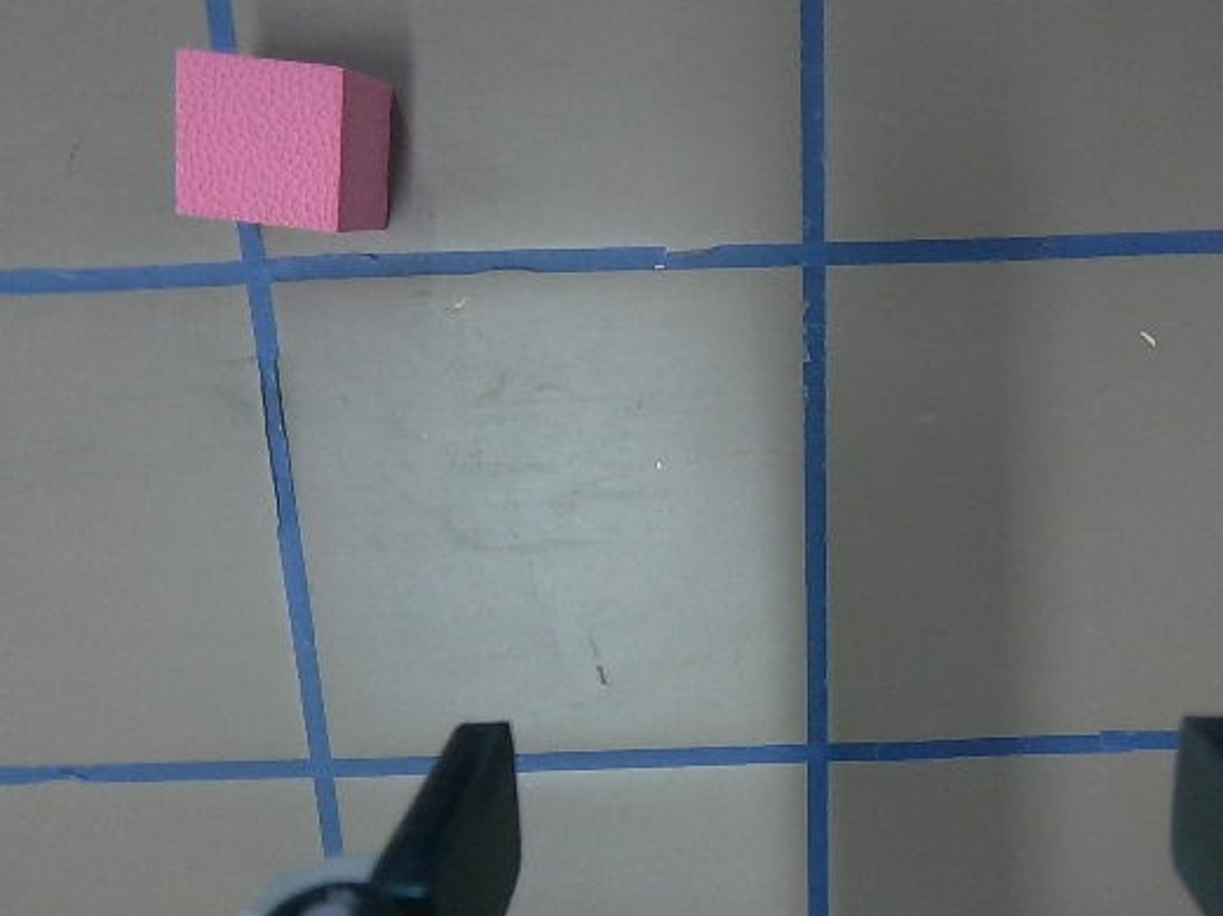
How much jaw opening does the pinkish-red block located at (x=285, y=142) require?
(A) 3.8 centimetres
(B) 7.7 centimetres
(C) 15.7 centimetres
B
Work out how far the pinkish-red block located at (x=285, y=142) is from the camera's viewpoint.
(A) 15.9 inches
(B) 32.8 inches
A
